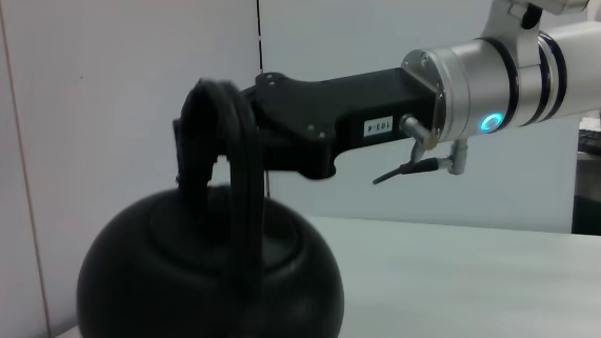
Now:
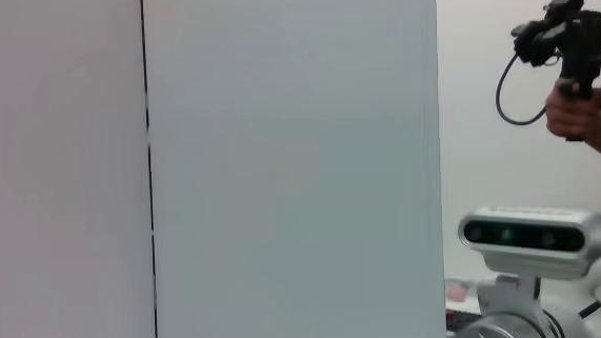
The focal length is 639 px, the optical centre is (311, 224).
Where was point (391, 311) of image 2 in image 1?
hidden
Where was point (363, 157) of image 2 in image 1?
out of view
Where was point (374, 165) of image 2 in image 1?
out of view
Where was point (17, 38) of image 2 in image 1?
out of view
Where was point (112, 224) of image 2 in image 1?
[218, 9]
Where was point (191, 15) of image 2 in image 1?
out of view
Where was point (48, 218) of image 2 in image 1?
out of view
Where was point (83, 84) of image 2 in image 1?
out of view
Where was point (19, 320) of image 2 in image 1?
[135, 101]
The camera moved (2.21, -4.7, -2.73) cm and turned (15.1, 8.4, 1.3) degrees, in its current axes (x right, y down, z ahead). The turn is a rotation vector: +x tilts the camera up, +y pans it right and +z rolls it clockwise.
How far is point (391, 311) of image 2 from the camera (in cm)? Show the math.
Same point in image 1: hidden, so can't triangulate
Estimated depth ~ 83.4 cm
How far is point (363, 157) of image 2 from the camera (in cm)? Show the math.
Same point in image 1: out of view, so can't triangulate
Estimated depth ~ 83.5 cm
